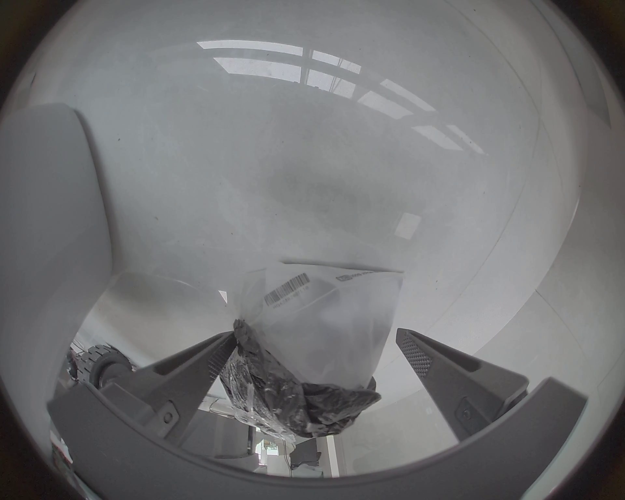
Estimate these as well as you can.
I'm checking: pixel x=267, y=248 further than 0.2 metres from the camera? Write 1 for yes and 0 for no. 0
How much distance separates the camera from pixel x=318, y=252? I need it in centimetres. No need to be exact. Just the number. 11
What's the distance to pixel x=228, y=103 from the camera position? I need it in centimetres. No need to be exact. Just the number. 7
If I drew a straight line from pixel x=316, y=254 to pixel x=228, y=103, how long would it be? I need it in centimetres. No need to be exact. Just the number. 11
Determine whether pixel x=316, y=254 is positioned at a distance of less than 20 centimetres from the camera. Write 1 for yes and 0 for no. 1
